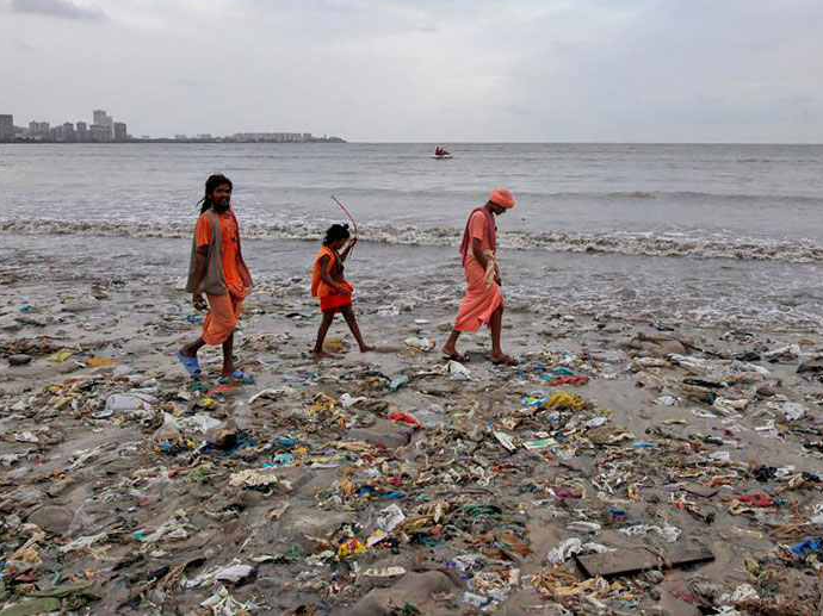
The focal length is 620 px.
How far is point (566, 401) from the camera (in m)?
5.148
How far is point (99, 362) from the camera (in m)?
6.082
